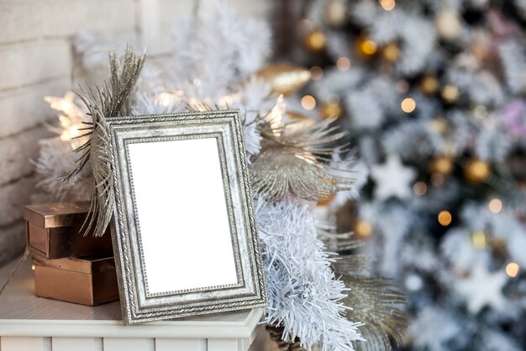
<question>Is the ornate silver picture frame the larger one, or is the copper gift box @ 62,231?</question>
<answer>my pick is the ornate silver picture frame</answer>
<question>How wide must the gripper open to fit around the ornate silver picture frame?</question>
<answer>Roughly 143 mm.</answer>
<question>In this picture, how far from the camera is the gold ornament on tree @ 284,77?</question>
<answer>1593 mm.</answer>
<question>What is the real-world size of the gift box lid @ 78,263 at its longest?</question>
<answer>Around 85 mm, longest side.</answer>
